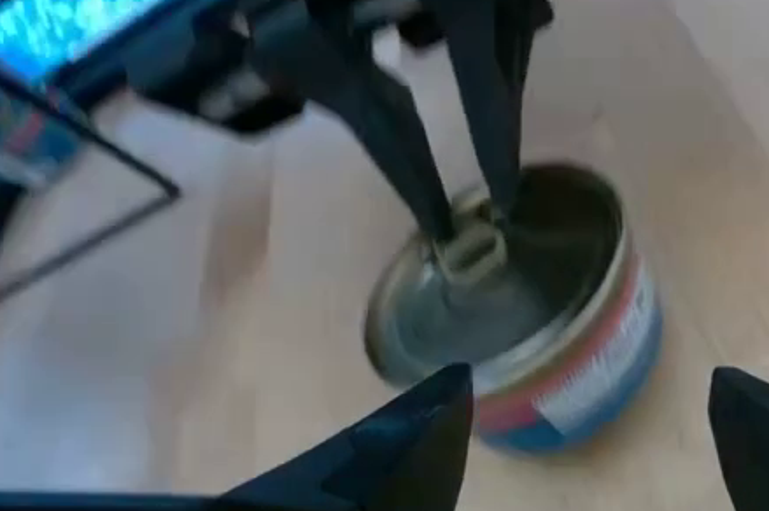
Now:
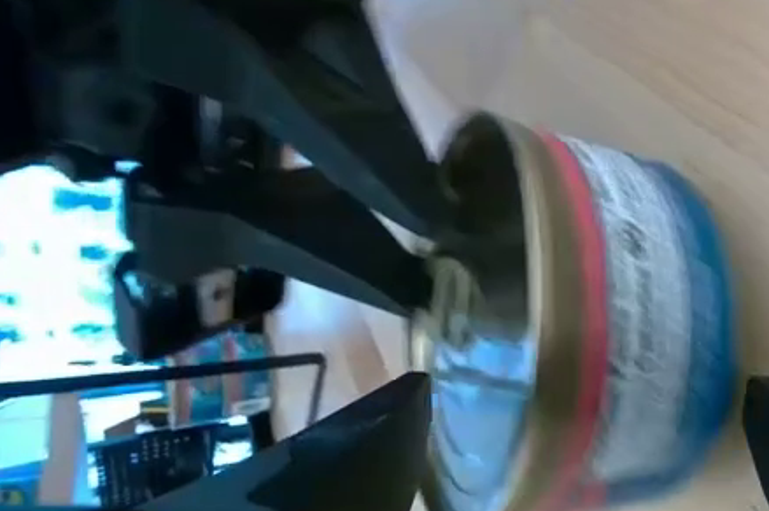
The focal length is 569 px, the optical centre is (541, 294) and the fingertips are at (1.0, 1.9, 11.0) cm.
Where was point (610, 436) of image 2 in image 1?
[565, 389]
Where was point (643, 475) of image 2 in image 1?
[556, 426]
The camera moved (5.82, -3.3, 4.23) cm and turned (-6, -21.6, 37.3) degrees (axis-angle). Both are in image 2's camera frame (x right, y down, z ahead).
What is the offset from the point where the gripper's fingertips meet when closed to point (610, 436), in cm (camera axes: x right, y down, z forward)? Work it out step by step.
In image 1: (565, 389)
Lens distortion: small
With the camera's turn undone = (565, 389) rotated by (6, 21.6, -37.3) degrees = (818, 229)
Parallax in x = 818 − 610 = 208 px
Pixels from centre = 818 − 541 = 277 px
Depth = (focal length × move right − pixels from centre × move ahead) / parallax = (569 × 5.82 − 277 × 4.23) / 208 = (3311.58 − 1171.71) / 208 = 2139.87 / 208 = 10.3 cm
Right of the camera = (x − centre x) × depth / focal length = (610 − 541) × 10.3 / 569 = 1.2 cm
Down from the camera = (y − centre y) × depth / focal length = (436 − 294) × 10.3 / 569 = 2.6 cm
Offset = (right, down, depth) − fingertips = (1.2, 2.6, 10.3) − (1.0, 1.9, 11.0) = (0.2, 0.7, -0.7) cm
Between the fingers? yes
